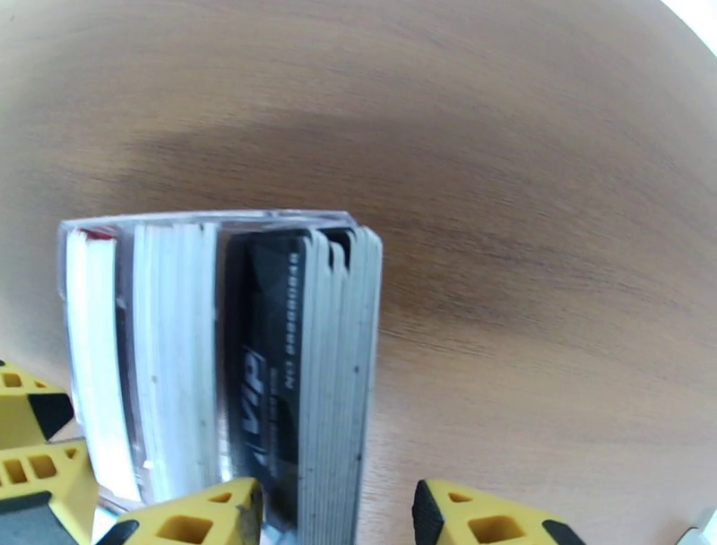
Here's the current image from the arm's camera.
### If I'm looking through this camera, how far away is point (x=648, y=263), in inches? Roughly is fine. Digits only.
6

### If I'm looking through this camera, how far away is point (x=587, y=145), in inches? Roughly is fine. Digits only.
6

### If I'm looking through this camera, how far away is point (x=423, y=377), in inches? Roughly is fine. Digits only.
6

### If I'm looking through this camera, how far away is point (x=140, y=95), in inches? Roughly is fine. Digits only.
5

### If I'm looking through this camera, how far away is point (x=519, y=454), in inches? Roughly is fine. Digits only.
6

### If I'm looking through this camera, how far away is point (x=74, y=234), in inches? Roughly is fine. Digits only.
3

